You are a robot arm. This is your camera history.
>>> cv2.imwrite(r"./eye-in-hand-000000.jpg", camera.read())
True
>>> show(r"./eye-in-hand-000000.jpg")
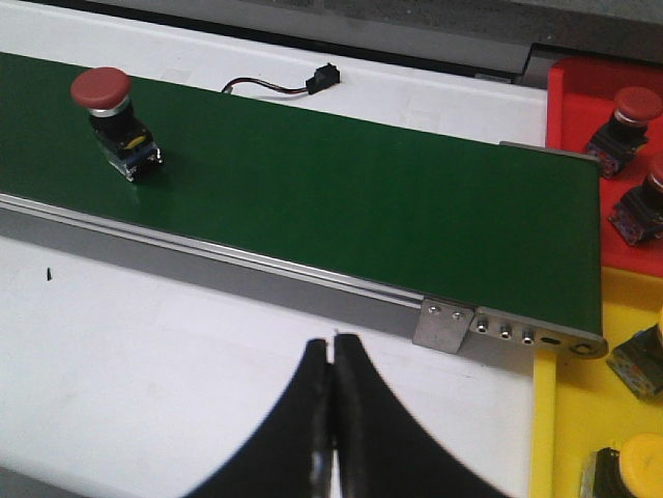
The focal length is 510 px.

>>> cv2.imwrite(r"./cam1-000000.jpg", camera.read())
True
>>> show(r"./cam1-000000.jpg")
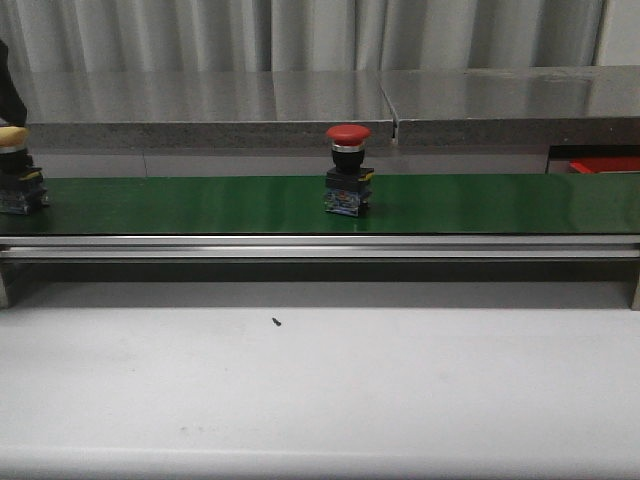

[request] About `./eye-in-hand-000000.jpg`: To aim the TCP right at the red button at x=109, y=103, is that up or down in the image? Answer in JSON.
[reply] {"answer": "up"}
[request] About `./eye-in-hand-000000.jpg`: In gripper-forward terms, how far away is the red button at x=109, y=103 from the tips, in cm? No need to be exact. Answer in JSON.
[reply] {"answer_cm": 25}
